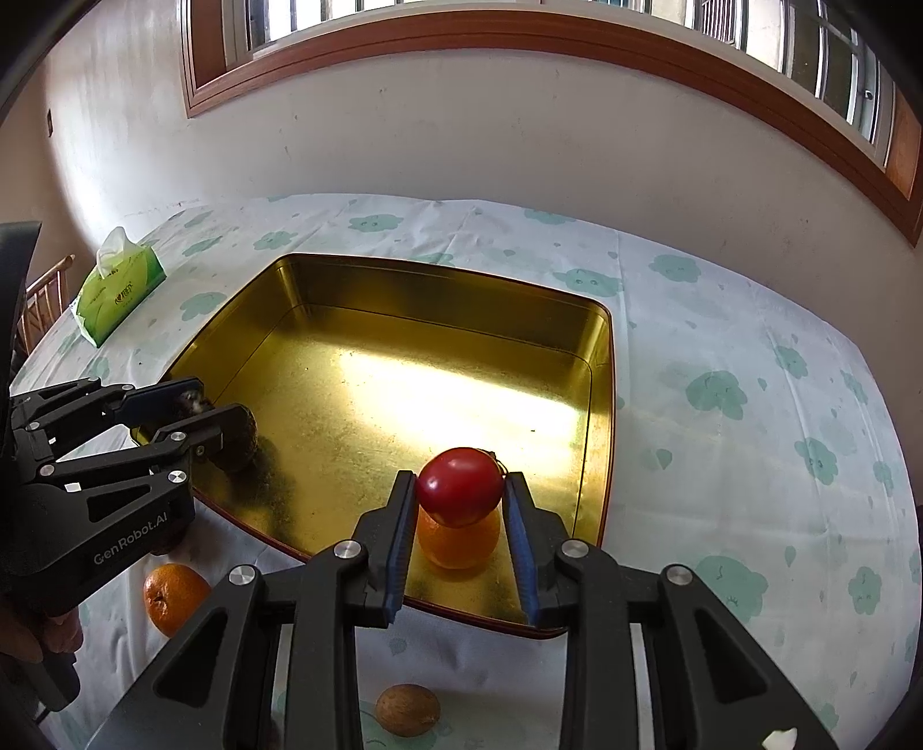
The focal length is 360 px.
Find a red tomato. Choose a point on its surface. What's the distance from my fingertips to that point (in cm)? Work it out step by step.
Where the fingertips would meet: at (462, 490), depth ≈ 12.9 cm
Red tomato: at (460, 485), depth ≈ 10.7 cm
Forward = object depth − fingertip depth = 10.7 − 12.9 = -2.2 cm
Right of the fingertips ≈ -0.1 cm
Down from the fingertips ≈ -0.8 cm
Total distance = √(forward² + right² + down²) = √((-2.2)² + (-0.1)² + (-0.8)²) = 2.3 cm
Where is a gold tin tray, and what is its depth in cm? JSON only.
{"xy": [363, 366], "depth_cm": 22.6}
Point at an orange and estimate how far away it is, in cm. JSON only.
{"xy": [450, 548], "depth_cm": 13.2}
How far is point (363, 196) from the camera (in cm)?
41.5
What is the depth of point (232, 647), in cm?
4.3
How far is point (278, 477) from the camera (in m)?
0.17
